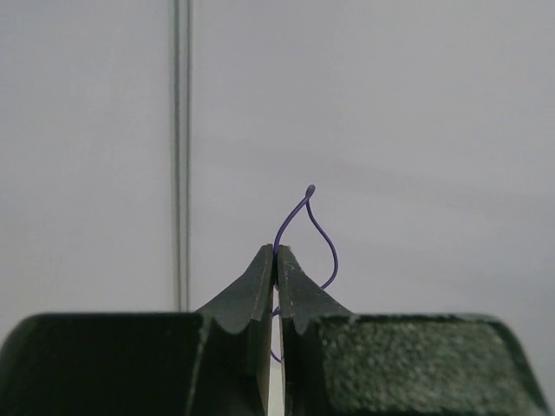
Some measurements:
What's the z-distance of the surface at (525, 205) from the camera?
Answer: 573mm
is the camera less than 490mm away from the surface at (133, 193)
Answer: no
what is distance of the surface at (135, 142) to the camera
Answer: 651mm
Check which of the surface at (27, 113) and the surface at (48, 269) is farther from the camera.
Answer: the surface at (48, 269)
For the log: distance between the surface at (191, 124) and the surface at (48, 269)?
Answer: 530mm
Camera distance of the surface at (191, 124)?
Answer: 640mm
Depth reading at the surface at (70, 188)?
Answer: 719mm
